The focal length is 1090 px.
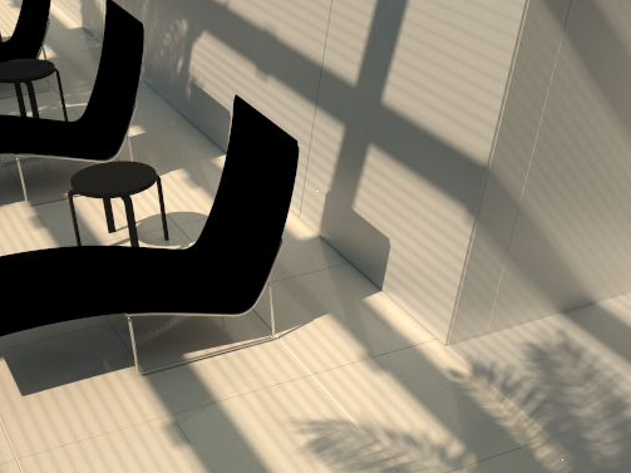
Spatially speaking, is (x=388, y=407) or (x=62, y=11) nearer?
(x=388, y=407)

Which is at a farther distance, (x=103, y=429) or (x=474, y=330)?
(x=474, y=330)

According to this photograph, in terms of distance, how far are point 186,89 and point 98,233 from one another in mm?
2420

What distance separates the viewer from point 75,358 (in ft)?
20.8

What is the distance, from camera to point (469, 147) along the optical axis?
6070mm

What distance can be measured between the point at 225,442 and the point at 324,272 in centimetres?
192

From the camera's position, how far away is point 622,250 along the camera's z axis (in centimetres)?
659

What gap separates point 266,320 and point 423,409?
1.34 metres

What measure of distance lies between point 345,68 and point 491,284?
188 cm

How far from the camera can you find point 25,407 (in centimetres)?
590

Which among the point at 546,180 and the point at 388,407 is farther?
the point at 546,180

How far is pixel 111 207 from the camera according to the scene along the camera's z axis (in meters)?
7.81

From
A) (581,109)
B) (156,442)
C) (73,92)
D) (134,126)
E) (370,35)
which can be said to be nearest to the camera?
(156,442)

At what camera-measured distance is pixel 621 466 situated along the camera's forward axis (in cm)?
518

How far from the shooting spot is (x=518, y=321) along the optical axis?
6.45 metres

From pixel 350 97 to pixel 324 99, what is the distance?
1.21 feet

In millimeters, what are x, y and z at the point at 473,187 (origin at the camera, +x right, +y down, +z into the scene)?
(855, -255, 6036)

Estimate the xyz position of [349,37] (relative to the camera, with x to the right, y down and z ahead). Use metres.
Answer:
(0.22, -1.23, 7.27)

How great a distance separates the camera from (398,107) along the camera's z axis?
22.1 feet

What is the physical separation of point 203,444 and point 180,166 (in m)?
3.82

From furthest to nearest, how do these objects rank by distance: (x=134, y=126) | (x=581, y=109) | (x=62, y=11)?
(x=62, y=11)
(x=134, y=126)
(x=581, y=109)

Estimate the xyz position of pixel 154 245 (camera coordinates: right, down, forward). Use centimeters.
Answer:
(-110, 7, 766)

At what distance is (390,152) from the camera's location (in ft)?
22.4
